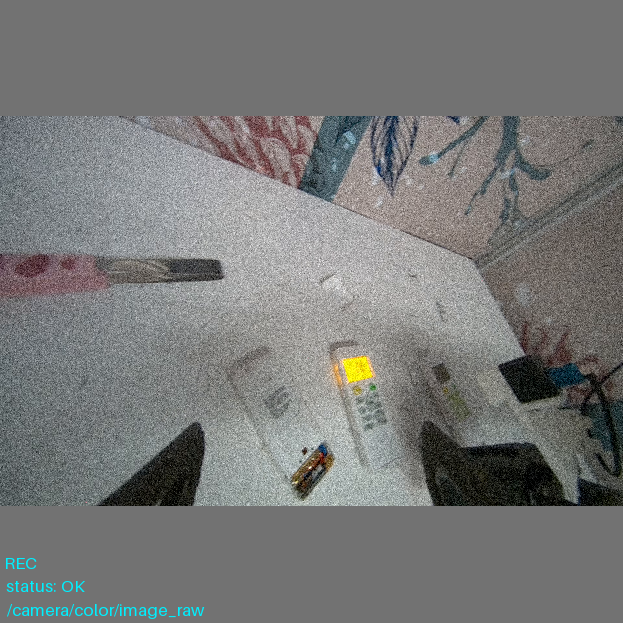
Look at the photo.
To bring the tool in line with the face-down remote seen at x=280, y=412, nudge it left.
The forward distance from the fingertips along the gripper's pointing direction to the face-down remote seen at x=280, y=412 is 8.9 centimeters.
